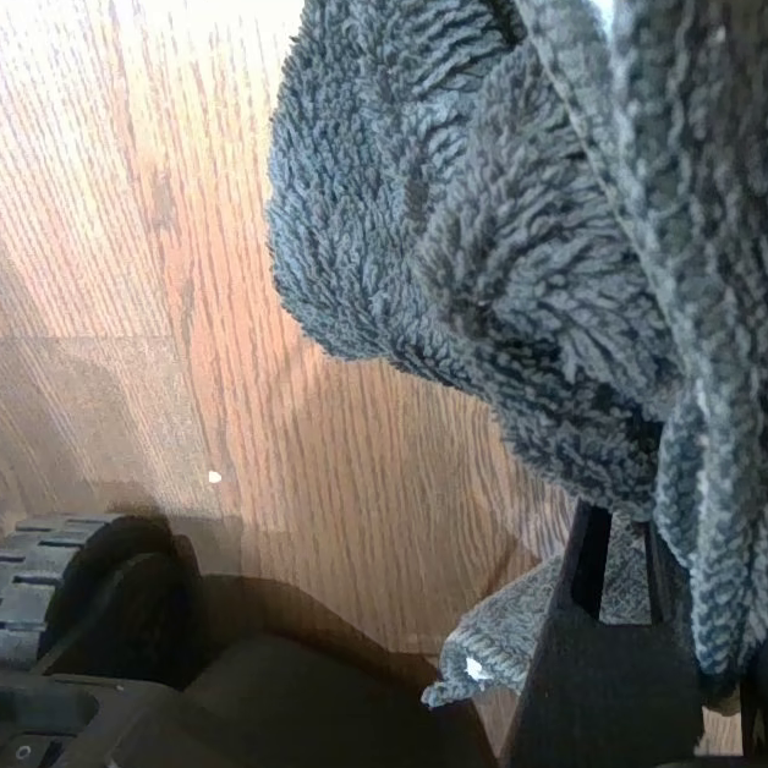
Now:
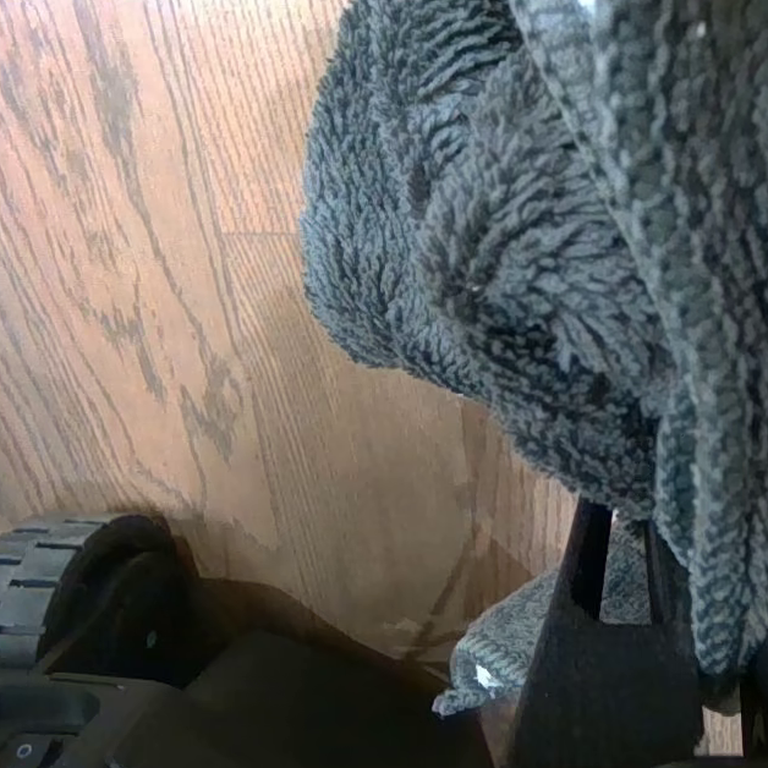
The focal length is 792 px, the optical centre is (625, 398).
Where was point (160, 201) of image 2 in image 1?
out of view
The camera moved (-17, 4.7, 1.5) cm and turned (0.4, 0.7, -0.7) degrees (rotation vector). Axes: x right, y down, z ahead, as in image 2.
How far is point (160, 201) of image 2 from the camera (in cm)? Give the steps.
Match in image 1: out of view, so can't triangulate
Estimated depth ~ 43.3 cm
